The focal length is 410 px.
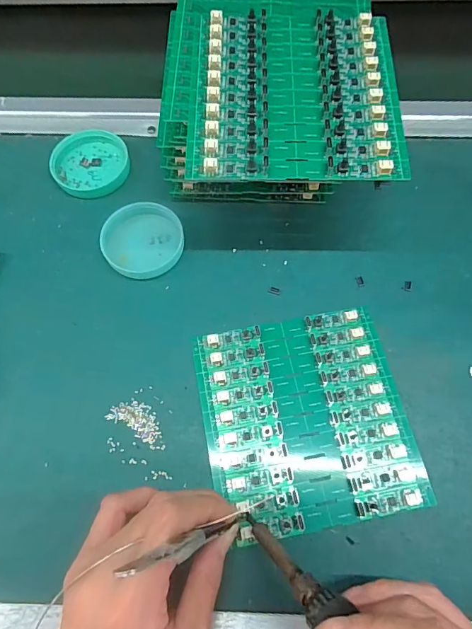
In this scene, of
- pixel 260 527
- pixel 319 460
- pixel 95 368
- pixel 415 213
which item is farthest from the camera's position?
pixel 415 213

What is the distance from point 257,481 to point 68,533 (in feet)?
0.396

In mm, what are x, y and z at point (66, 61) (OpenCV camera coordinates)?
(-208, -311, 502)

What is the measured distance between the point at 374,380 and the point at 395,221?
140 mm

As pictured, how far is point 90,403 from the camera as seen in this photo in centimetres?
28.5

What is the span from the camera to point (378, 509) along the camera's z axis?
255 millimetres

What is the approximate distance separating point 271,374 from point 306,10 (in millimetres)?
263

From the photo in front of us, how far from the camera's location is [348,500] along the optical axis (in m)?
0.258

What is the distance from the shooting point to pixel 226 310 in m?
0.311

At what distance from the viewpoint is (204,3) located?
29.7 centimetres

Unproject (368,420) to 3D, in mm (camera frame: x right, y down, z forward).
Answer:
(90, 72, 276)

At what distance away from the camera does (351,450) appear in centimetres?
26.9

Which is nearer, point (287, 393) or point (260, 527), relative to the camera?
point (260, 527)

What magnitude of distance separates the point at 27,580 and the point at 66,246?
0.764 feet

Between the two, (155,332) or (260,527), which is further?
(155,332)

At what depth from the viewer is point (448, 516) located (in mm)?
254

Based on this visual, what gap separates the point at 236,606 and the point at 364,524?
9.0 centimetres

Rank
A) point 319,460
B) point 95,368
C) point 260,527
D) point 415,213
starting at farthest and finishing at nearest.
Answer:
point 415,213, point 95,368, point 319,460, point 260,527

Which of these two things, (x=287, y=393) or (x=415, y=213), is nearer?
(x=287, y=393)

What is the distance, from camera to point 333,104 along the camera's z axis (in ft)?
0.854

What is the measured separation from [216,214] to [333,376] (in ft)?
0.544

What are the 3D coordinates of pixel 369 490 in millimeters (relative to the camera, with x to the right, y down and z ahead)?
(85, 112, 259)

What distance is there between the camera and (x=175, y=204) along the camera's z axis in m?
0.351
